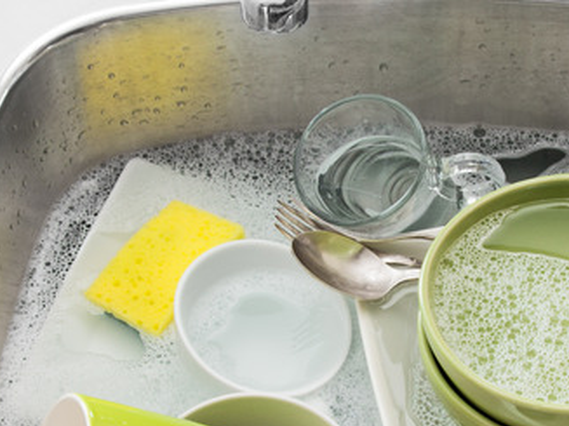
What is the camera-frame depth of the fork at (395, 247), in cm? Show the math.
Edge pixels: (274, 219), (428, 246)
Physical size across the view ≈ 10.9 cm
Size in the image = √((428 - 274)² + (246 - 219)²) = 156 px
Focal length ≈ 1220 px
Distance from the camera = focal length × physical size / size in the image = 1220 × 10.9 / 156 = 85.2 cm
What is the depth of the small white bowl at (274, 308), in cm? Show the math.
Edge pixels: (174, 318), (352, 318)
Physical size across the view ≈ 13.0 cm
Size in the image = 352 - 174 = 178 px
Distance from the camera = focal length × physical size / size in the image = 1220 × 13.0 / 178 = 89.1 cm
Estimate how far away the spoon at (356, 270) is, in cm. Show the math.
Edge pixels: (291, 240), (416, 281)
Physical size across the view ≈ 9.1 cm
Size in the image = √((416 - 291)² + (281 - 240)²) = 132 px
Distance from the camera = focal length × physical size / size in the image = 1220 × 9.1 / 132 = 84.1 cm
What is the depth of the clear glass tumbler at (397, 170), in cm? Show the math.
Edge pixels: (293, 174), (506, 174)
Physical size across the view ≈ 16.2 cm
Size in the image = 506 - 293 = 213 px
Distance from the camera = focal length × physical size / size in the image = 1220 × 16.2 / 213 = 92.8 cm
